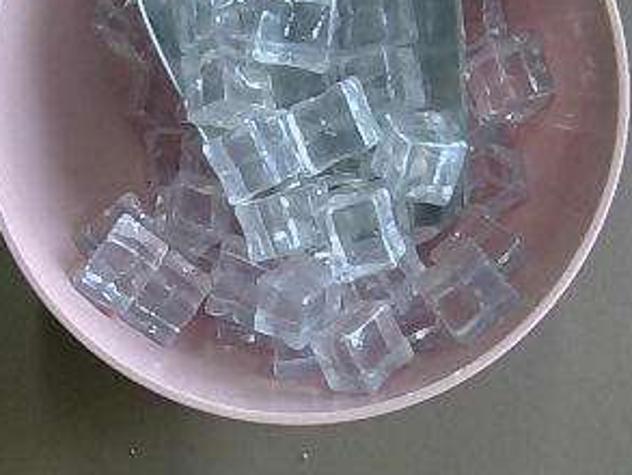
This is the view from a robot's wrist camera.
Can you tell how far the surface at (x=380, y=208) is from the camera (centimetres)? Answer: Somewhere near 32 centimetres.
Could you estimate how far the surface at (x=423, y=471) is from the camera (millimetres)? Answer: Roughly 392 millimetres from the viewpoint.
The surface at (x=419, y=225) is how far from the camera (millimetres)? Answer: Looks like 323 millimetres.
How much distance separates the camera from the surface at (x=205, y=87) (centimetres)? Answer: Its depth is about 32 centimetres.
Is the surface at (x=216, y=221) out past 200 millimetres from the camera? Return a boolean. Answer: true
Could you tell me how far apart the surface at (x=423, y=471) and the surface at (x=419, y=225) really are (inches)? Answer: Around 5 inches, point to point.
